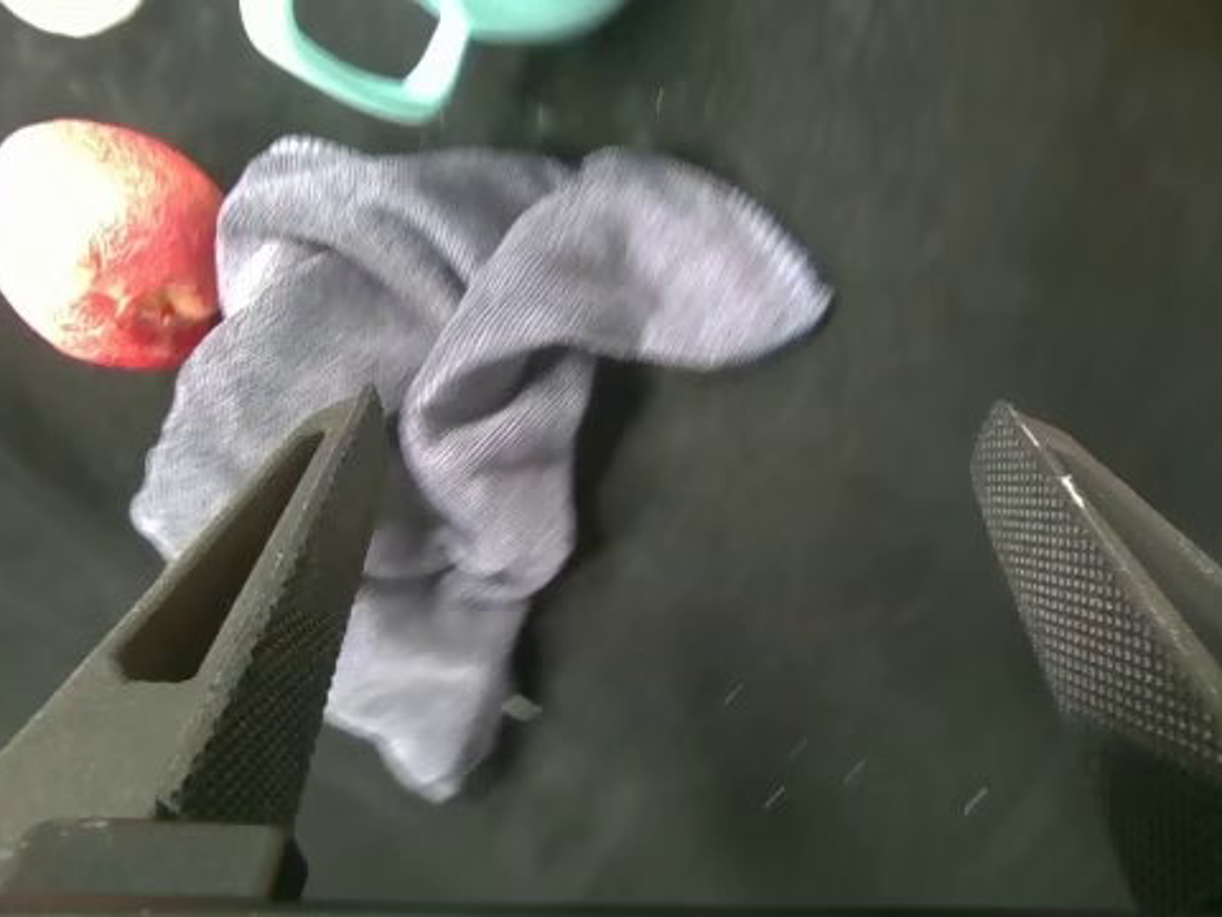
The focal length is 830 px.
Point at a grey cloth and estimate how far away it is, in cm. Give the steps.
Pixel: (439, 276)
Endpoints: (222, 219), (569, 486)
Size in the image = sqrt((569 - 222)**2 + (486 - 219)**2) = 438 px
Real size ~ 12.3 cm
Distance = focal length * real size / size in the image = 830 * 12.3 / 438 = 23.3 cm
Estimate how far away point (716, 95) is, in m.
0.221
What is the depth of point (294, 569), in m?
0.093
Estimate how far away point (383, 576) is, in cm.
23.6
